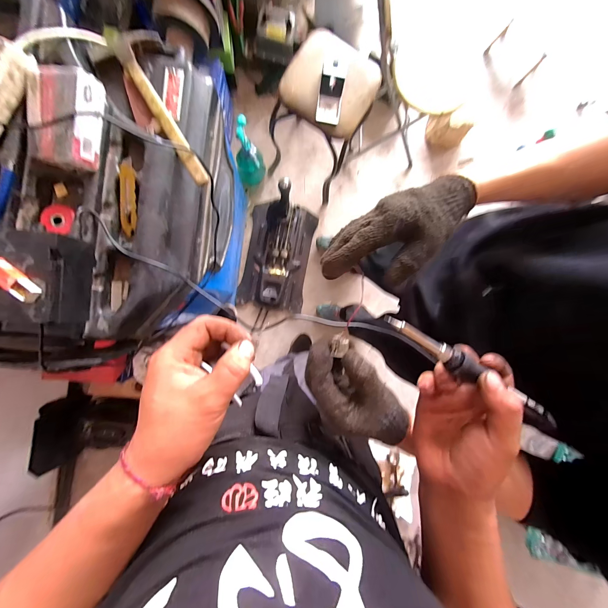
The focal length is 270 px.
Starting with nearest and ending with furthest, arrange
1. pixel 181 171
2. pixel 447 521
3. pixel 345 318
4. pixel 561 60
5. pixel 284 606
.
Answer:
pixel 284 606 < pixel 447 521 < pixel 181 171 < pixel 345 318 < pixel 561 60

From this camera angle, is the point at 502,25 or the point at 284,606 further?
the point at 502,25

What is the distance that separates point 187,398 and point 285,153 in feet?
4.545

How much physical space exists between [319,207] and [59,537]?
136.0 centimetres

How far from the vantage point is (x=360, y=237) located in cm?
28.3

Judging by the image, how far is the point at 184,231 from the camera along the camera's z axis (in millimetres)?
604

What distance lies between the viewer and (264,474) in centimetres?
26.1

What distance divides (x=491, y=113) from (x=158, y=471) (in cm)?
201.1

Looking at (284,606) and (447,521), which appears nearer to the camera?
(284,606)

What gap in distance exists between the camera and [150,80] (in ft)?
1.831

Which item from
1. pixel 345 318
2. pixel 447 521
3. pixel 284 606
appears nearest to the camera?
pixel 284 606

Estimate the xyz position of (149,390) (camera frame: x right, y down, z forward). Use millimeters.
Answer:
(-117, 66, 206)

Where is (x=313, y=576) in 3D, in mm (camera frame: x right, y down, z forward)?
(6, 183, 183)

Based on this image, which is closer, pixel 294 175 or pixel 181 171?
pixel 181 171

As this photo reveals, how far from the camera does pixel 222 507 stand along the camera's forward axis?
0.236 metres

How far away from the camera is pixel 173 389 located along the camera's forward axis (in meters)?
0.206

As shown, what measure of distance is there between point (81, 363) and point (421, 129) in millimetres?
1653

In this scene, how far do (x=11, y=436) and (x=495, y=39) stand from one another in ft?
8.718

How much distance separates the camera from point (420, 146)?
55.18 inches

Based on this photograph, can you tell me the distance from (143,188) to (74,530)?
51.7 cm

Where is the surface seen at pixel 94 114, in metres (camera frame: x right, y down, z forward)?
(-0.351, -0.317, 0.455)

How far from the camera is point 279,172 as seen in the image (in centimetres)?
131.4

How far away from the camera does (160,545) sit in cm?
21.6
